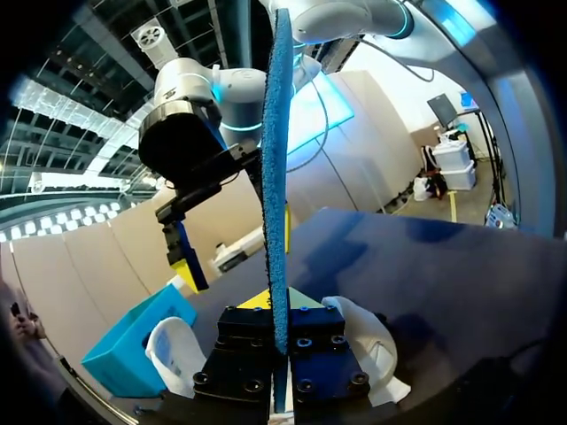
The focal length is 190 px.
- The spot at (401, 267) — depth?
[1] 9.0 cm
[2] 24.2 cm
[3] 14.7 cm
- 2
- Tell me how far into the scene the insole at (276, 177) sits, measured from the camera.
[1] 5.6 cm
[2] 2.7 cm
[3] 0.7 cm
[4] 1.3 cm
- 1
- If I'm looking through this camera, how far away is the spot at (242, 227)?
[1] 401.3 cm
[2] 219.0 cm
- 2
